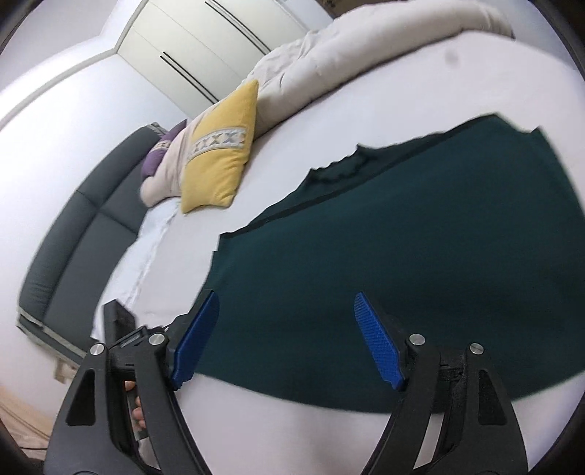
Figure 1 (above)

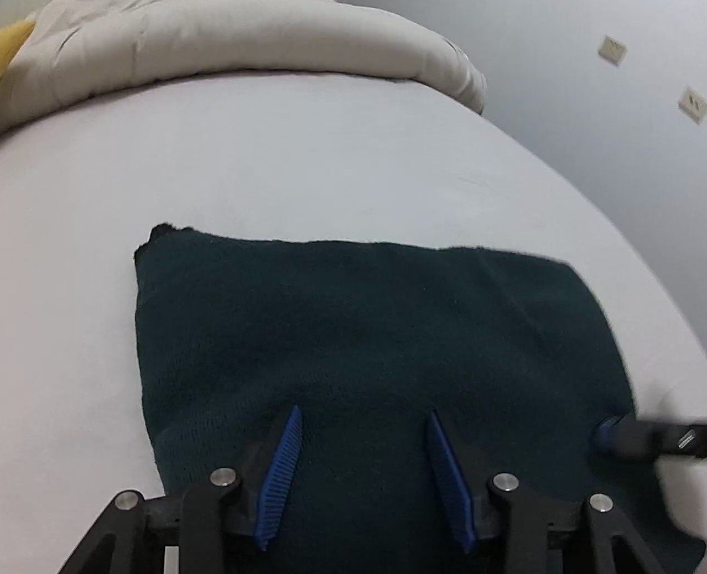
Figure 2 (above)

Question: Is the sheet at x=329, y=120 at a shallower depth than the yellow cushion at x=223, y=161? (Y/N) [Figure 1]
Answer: Y

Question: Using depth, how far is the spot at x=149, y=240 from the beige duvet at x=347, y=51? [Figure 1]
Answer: They're about 115.0 centimetres apart.

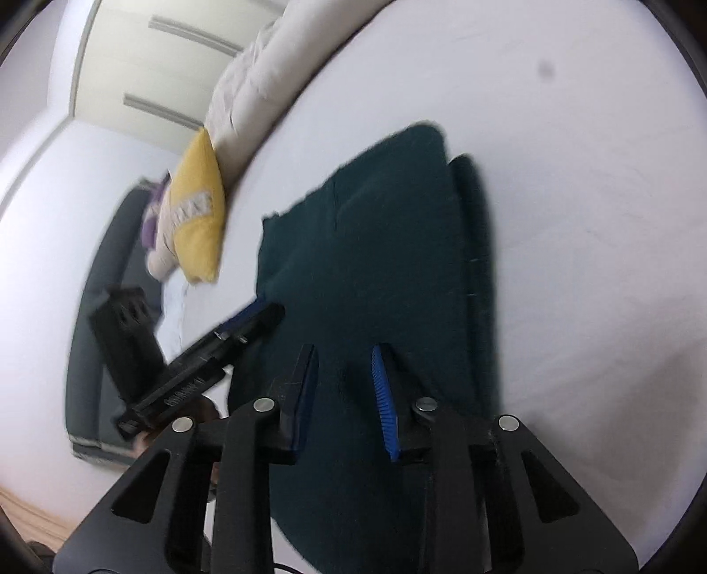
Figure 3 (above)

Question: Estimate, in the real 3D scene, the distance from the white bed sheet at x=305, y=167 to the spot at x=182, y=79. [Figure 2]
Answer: Roughly 34.1 centimetres.

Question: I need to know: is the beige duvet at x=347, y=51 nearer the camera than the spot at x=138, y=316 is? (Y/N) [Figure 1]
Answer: Y

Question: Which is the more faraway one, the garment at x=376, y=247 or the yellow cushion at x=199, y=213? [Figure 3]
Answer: The yellow cushion, I'd say.

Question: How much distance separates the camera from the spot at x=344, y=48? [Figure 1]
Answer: 41.2 centimetres.

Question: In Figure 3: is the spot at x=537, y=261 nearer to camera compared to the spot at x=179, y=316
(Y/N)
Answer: Y

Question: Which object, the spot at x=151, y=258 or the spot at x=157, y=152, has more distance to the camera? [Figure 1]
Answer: The spot at x=157, y=152 is the more distant one.

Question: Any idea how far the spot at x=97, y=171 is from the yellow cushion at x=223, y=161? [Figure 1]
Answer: About 137.7 centimetres apart.

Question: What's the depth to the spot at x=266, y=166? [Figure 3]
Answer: Roughly 48.6 centimetres from the viewpoint.

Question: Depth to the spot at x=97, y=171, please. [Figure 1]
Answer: I'd estimate 116.9 centimetres.

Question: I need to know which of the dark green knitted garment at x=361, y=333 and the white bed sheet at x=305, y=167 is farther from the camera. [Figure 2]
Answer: The white bed sheet is more distant.

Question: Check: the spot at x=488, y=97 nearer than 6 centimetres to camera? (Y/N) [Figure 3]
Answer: N

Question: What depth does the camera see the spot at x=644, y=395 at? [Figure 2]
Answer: About 18.6 centimetres.

